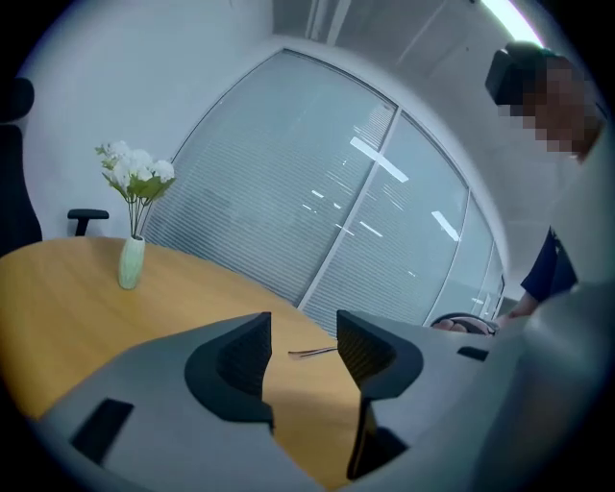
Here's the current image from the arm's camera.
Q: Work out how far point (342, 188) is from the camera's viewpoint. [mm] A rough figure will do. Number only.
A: 783
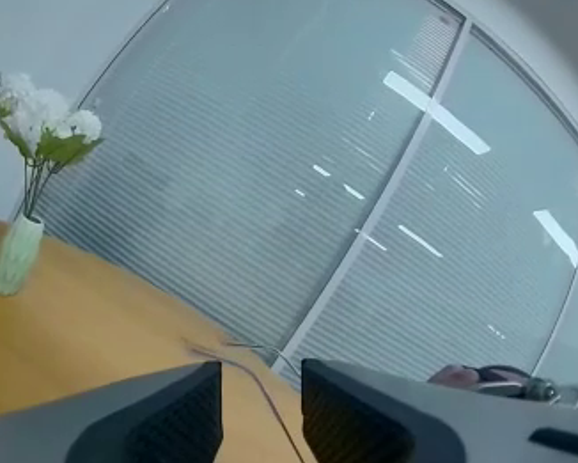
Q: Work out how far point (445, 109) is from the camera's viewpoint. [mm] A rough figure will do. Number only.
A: 913
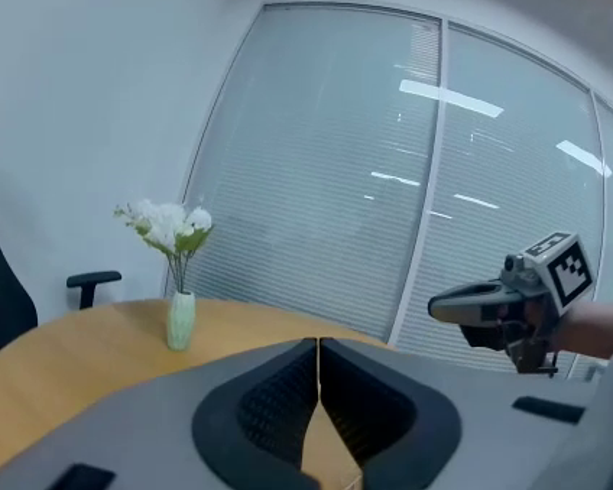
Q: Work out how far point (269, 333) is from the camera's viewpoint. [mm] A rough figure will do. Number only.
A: 612
